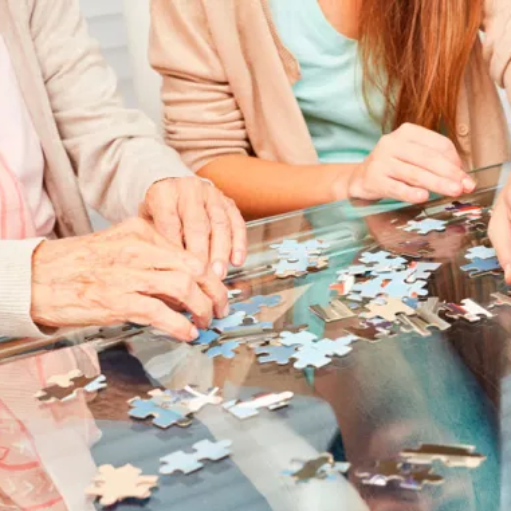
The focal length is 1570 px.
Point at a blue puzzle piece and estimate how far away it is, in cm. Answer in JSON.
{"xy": [157, 413], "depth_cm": 82.6}
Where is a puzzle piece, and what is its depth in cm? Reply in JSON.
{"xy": [444, 455], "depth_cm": 77.2}
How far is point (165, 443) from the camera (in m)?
0.799
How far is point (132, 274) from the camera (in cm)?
96.2
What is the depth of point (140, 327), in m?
0.941
